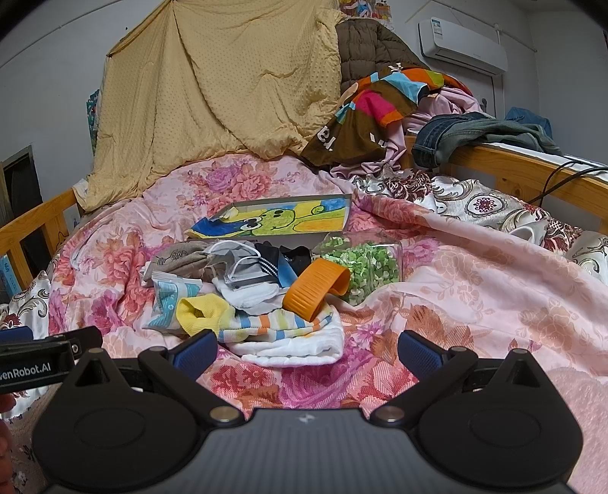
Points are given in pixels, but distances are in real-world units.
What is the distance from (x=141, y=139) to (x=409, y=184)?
3.677ft

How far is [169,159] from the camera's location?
95.6cm

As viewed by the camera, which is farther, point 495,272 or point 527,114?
point 527,114

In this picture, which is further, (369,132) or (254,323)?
(369,132)

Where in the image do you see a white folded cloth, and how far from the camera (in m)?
(296, 342), 0.286 m

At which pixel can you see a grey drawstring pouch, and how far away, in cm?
[178, 258], 42.5 cm

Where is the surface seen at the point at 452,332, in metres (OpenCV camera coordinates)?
(0.167, 0.079, 0.290)

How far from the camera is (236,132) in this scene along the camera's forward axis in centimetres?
102.0

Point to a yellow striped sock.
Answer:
[213,315]

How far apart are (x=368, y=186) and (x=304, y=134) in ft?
1.437

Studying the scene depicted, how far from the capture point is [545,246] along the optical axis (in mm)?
331

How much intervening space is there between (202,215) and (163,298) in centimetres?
56.4

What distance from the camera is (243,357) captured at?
0.278 metres

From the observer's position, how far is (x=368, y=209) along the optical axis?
667 mm

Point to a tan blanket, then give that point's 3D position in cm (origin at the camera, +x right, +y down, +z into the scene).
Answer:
(213, 87), at (-43.0, -80.1, 104.8)

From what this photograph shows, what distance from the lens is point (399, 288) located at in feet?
1.217

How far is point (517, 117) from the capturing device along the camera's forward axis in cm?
162.3

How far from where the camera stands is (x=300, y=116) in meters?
1.078

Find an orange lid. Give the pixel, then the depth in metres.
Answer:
(315, 288), 0.333 metres

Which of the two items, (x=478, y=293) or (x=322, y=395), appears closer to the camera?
(x=322, y=395)

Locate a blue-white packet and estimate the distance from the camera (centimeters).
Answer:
(167, 300), 32.7 centimeters

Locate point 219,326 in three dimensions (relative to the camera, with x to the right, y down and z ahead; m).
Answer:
(-0.093, 0.066, 0.284)

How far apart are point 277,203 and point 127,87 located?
1.114 m
